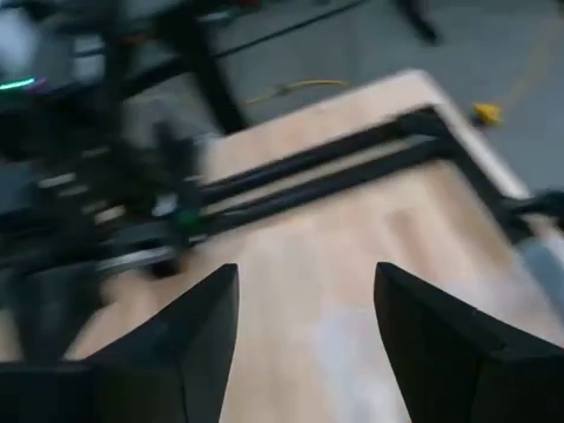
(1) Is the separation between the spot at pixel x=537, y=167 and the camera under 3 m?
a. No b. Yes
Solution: b
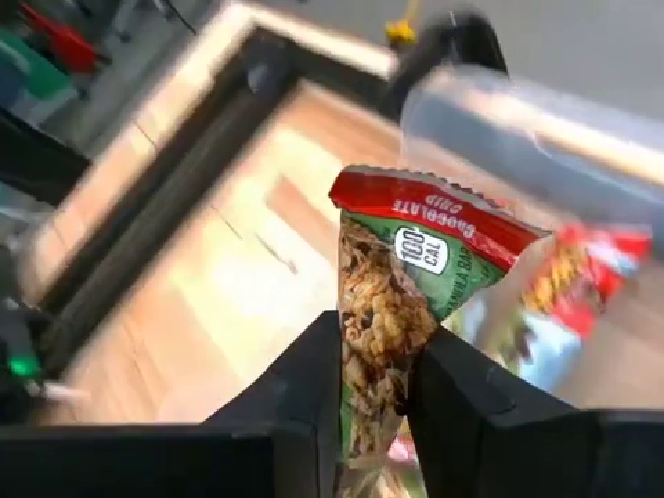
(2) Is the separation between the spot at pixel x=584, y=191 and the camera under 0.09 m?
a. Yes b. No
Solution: b
